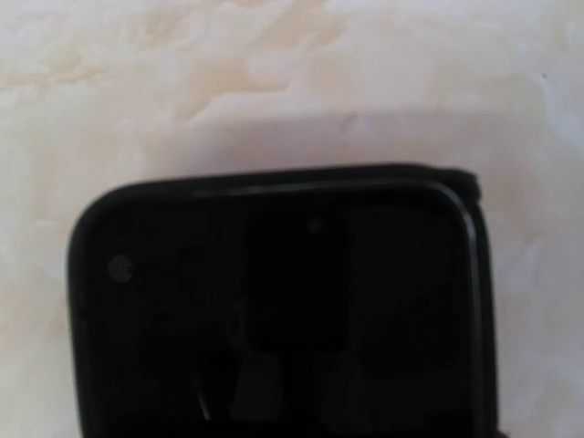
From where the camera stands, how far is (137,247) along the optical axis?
80mm

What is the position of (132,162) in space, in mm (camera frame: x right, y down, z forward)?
(-38, -14, 109)

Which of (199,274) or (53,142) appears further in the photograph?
(53,142)

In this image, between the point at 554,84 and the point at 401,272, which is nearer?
the point at 401,272

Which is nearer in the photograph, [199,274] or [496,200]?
[199,274]

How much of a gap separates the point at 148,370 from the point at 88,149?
0.195 ft

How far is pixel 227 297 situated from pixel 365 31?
0.080 meters

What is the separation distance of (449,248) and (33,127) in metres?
0.104

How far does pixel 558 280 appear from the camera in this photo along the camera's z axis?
107 mm

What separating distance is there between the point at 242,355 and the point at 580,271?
0.289ft

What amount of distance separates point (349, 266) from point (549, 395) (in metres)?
0.068

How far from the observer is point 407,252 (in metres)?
0.080

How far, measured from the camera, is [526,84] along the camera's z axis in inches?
4.60

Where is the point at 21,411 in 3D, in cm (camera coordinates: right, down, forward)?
(-6.3, 4.6, 9.7)

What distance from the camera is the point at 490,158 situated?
0.112 meters

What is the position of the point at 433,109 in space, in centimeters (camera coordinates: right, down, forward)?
(3.7, -2.8, 11.4)

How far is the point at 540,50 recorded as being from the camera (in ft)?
0.391

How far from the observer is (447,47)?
0.387 feet

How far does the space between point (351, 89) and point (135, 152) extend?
56mm

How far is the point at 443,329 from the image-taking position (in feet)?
0.259

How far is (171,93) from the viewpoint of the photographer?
113 mm
